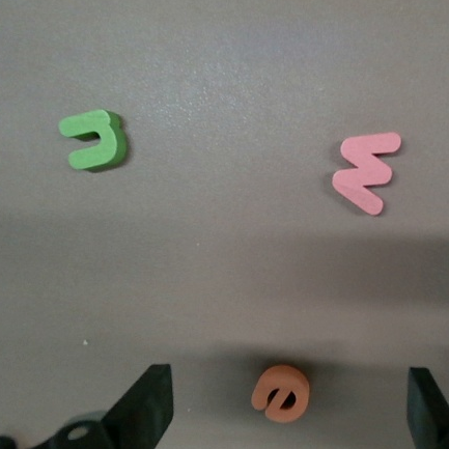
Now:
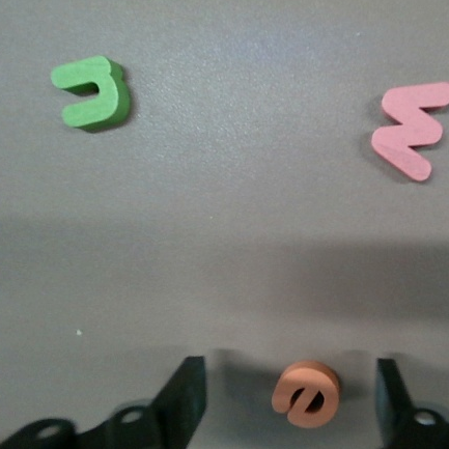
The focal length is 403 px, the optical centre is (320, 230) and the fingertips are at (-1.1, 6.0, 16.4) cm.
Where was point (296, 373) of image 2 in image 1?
[272, 376]
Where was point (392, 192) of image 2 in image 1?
[351, 223]
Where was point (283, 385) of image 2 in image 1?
[261, 385]
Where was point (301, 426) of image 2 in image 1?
[277, 421]
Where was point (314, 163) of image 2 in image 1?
[285, 198]
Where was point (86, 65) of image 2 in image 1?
[89, 117]
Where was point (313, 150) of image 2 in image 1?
[284, 187]
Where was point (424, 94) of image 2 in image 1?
[376, 143]
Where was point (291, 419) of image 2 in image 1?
[269, 415]
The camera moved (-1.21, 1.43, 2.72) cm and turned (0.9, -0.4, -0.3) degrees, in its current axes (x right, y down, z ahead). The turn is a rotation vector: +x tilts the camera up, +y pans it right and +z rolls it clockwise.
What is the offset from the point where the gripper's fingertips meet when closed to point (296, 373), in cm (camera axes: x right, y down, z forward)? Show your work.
In image 1: (272, 376)
Lens distortion: small
With the camera's turn undone = (272, 376) rotated by (-0.9, 0.4, 0.3) degrees = (274, 383)
Disparity in x = 274 − 296 = -22 px
Pixels from centre = 274 − 320 = -46 px
Depth = (focal length × move right − pixels from centre × move ahead) ÷ disparity = (403 × (-1.21) − (-46) × 2.72) ÷ (-22) = (-487.63 − (-125.12)) ÷ (-22) = -362.51 ÷ (-22) = 16.5 cm
Right of the camera = (x − centre x) × depth ÷ focal length = (296 − 320) × 16.5 ÷ 403 = -1.0 cm
Down from the camera = (y − centre y) × depth ÷ focal length = (373 − 230) × 16.5 ÷ 403 = 5.9 cm
From the fingertips = (right, down, depth) − fingertips = (-1.0, 5.9, 16.5) − (-1.1, 6.0, 16.4) = (0.1, -0.1, 0.1) cm
Between the fingers? yes
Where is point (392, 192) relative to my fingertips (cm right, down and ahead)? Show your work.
In image 1: (351, 223)
Lens distortion: small
With the camera's turn undone = (351, 223) rotated by (-0.9, 0.4, 0.3) degrees = (354, 229)
Disparity in x = 354 − 392 = -38 px
Pixels from centre = 354 − 320 = 34 px
Depth = (focal length × move right − pixels from centre × move ahead) ÷ disparity = (403 × (-1.21) − 34 × 2.72) ÷ (-38) = (-487.63 − 92.48) ÷ (-38) = -580.11 ÷ (-38) = 15.3 cm
Right of the camera = (x − centre x) × depth ÷ focal length = (392 − 320) × 15.3 ÷ 403 = 2.7 cm
Down from the camera = (y − centre y) × depth ÷ focal length = (192 − 230) × 15.3 ÷ 403 = -1.4 cm
From the fingertips = (right, down, depth) − fingertips = (2.7, -1.4, 15.3) − (-1.1, 6.0, 16.4) = (3.8, -7.4, -1.1) cm
Between the fingers? no
